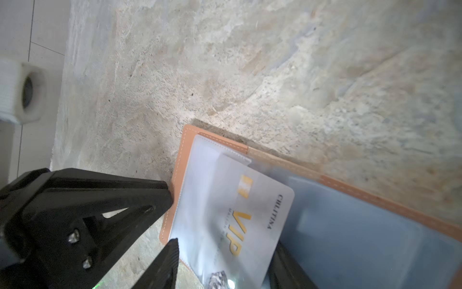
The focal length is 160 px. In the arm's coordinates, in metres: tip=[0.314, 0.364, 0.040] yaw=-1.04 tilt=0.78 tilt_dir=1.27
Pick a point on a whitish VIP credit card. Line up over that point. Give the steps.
Whitish VIP credit card: at (250, 200)
Going straight down, the gripper lands at: (224, 246)
Gap right in the image: about 0.017 m
Gap up in the image: about 0.027 m
Image right, in the arm's axes = (cos(yaw), sin(yaw)) = (cos(-1.04), sin(-1.04)) = (0.506, -0.862)
Image up, in the arm's axes = (-sin(yaw), cos(yaw)) = (0.862, 0.506)
Move = gap right * image right + gap up * image up = 0.017 * (0.506, -0.862) + 0.027 * (0.862, 0.506) = (0.032, -0.001) m
New position = tip + move = (0.314, 0.364) + (0.032, -0.001) = (0.346, 0.363) m
Distance to move = sqrt(0.032^2 + (-0.001)^2) = 0.032 m
Lined up before moving (within 0.02 m)? 0.032 >= 0.02, so no
